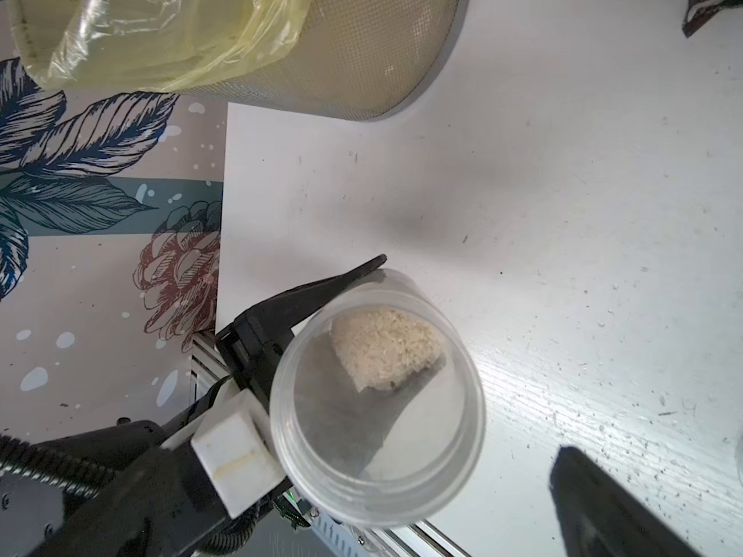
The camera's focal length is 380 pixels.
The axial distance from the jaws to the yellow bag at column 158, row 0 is thirteen centimetres.
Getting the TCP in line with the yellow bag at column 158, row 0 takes nine centimetres to the left and ten centimetres up.
